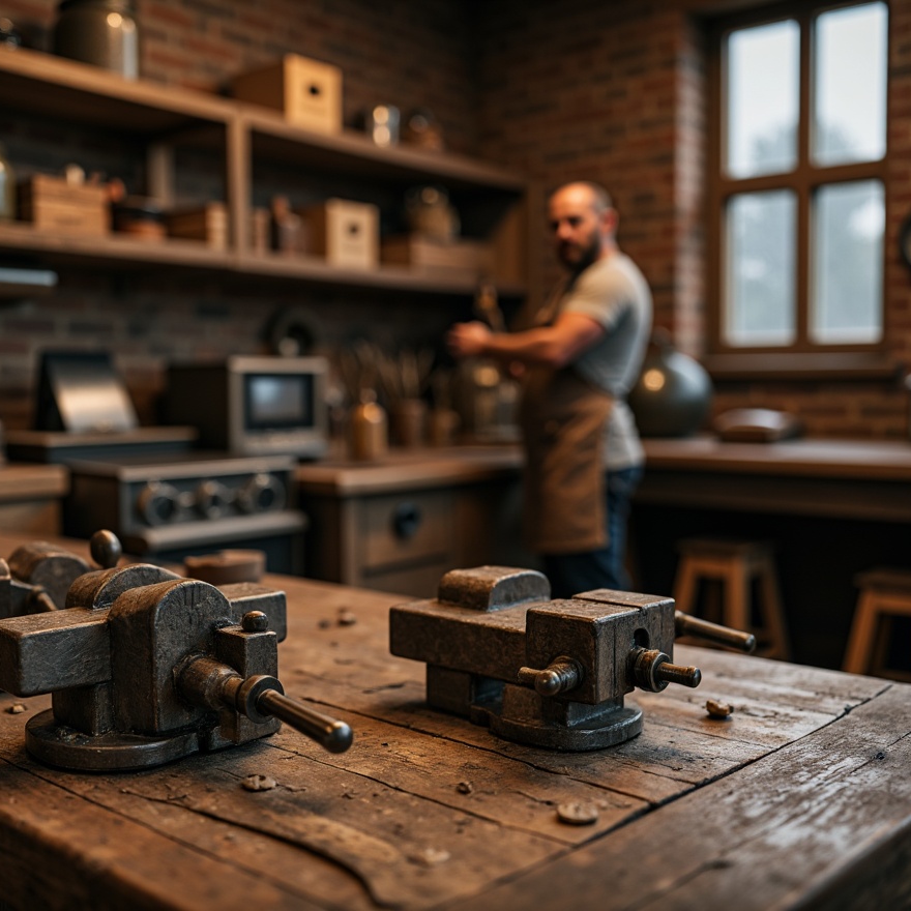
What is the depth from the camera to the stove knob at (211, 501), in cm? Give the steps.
Edge pixels: (213, 479), (213, 519)
True size across the view ≈ 11.4 cm
Apparent size = 519 − 479 = 40 px
Focal length ≈ 1050 px
Depth = focal length × true size / apparent size = 1050 × 11.4 / 40 = 299.2 cm
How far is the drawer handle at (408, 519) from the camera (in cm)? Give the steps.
Edge pixels: (407, 503), (407, 540)
True size across the view ≈ 12.0 cm
Apparent size = 540 − 503 = 37 px
Depth = focal length × true size / apparent size = 1050 × 12.0 / 37 = 340.5 cm
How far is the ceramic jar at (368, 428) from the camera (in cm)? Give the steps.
Edge pixels: (368, 387), (368, 460)
True size across the view ≈ 25.1 cm
Apparent size = 460 − 387 = 73 px
Depth = focal length × true size / apparent size = 1050 × 25.1 / 73 = 361.0 cm
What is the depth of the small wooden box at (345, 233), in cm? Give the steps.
Edge pixels: (301, 212), (379, 212)
True size across the view ≈ 30.3 cm
Apparent size = 379 − 301 = 78 px
Depth = focal length × true size / apparent size = 1050 × 30.3 / 78 = 407.9 cm
